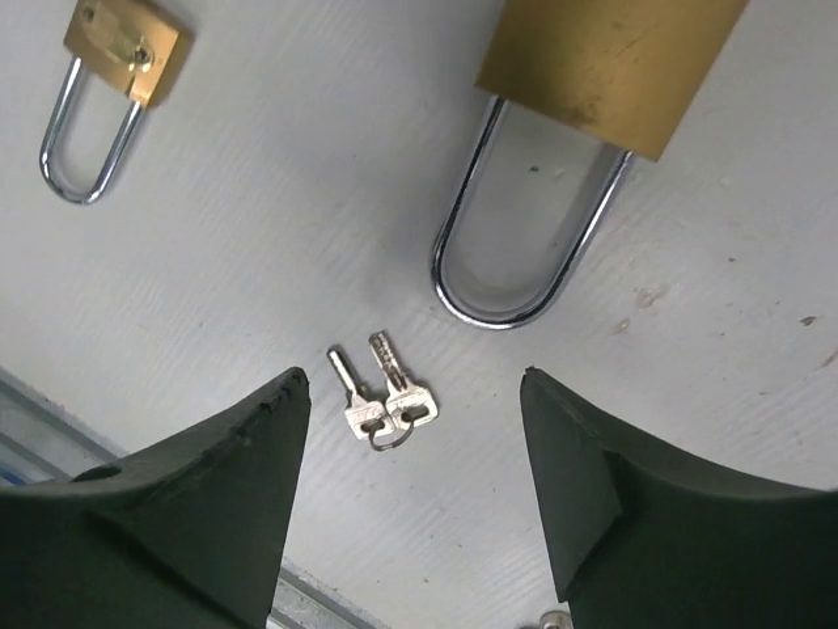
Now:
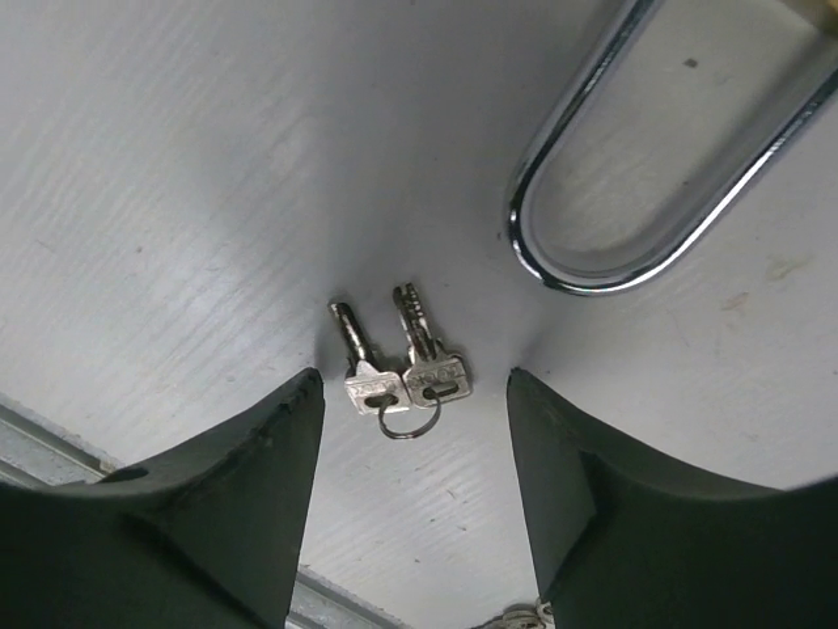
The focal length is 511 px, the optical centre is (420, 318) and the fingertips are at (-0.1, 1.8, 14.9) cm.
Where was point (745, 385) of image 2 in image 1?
[655, 395]
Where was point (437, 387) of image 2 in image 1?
[412, 412]
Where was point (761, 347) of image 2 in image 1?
[655, 362]
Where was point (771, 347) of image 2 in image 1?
[664, 361]
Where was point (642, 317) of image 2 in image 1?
[553, 345]
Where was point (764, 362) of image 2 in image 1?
[662, 373]
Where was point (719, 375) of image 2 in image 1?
[630, 388]
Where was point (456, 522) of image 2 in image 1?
[451, 538]
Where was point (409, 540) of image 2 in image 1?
[414, 558]
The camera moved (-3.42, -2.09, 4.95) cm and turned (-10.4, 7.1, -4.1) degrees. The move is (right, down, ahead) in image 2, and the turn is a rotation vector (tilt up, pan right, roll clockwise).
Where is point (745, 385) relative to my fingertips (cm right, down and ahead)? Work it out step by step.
Match in image 1: (655, 395)
Lens distortion: small
With the camera's turn undone = (655, 395) rotated by (10.4, -7.1, 4.1) degrees = (577, 314)
Disparity in x = 577 - 745 = -168 px
Pixels from centre = 577 - 420 = 157 px
Depth = (focal length * move right - pixels from centre * move ahead) / disparity = (511 * (-3.42) - 157 * 4.95) / (-168) = (-1747.62 - 777.15) / (-168) = -2524.77 / (-168) = 15.0 cm
Right of the camera = (x - centre x) * depth / focal length = (745 - 420) * 15.0 / 511 = 9.5 cm
Down from the camera = (y - centre y) * depth / focal length = (385 - 318) * 15.0 / 511 = 2.0 cm
From the fingertips = (right, down, depth) - fingertips = (9.5, 2.0, 15.0) - (-0.1, 1.8, 14.9) = (9.6, 0.2, 0.1) cm
Between the fingers? no
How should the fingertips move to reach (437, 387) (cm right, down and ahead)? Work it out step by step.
Match in image 1: (412, 412)
Lens distortion: small
With the camera's turn undone = (412, 412) rotated by (10.4, -7.1, 4.1) degrees = (345, 316)
Disparity in x = 345 - 437 = -92 px
Pixels from centre = 345 - 420 = -75 px
Depth = (focal length * move right - pixels from centre * move ahead) / disparity = (511 * (-3.42) - (-75) * 4.95) / (-92) = (-1747.62 - (-371.25)) / (-92) = -1376.37 / (-92) = 15.0 cm
Right of the camera = (x - centre x) * depth / focal length = (437 - 420) * 15.0 / 511 = 0.5 cm
Down from the camera = (y - centre y) * depth / focal length = (387 - 318) * 15.0 / 511 = 2.0 cm
From the fingertips = (right, down, depth) - fingertips = (0.5, 2.0, 15.0) - (-0.1, 1.8, 14.9) = (0.6, 0.2, 0.1) cm
Between the fingers? yes
